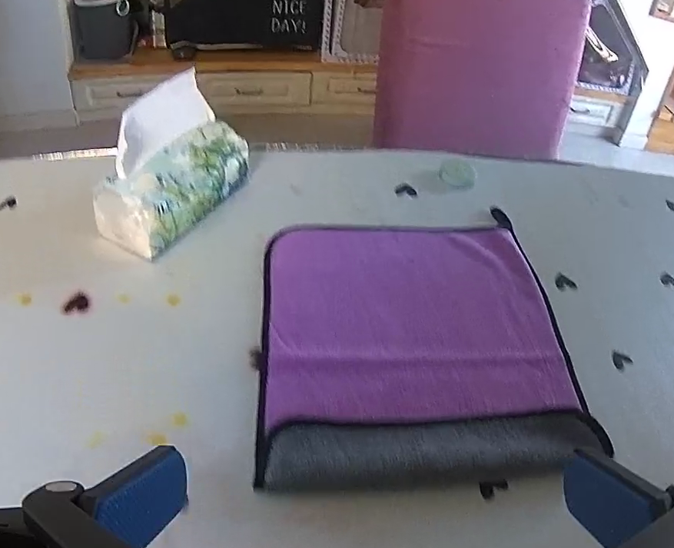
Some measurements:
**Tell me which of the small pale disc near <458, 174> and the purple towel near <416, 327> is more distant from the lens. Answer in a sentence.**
The small pale disc is the more distant one.

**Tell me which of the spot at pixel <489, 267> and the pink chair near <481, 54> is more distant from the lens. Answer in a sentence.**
The pink chair near <481, 54> is the more distant one.

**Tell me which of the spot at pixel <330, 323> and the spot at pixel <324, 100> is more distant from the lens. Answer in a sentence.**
The spot at pixel <324, 100> is the more distant one.

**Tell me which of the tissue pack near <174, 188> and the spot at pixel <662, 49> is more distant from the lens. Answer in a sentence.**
The spot at pixel <662, 49> is the more distant one.

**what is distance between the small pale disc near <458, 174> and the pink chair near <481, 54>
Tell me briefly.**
About 1.35m.

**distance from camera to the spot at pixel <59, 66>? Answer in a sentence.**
I'd estimate 1.97m.

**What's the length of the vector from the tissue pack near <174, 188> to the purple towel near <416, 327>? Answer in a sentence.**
It's about 0.28m.

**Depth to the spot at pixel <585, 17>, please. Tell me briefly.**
Around 1.80m.

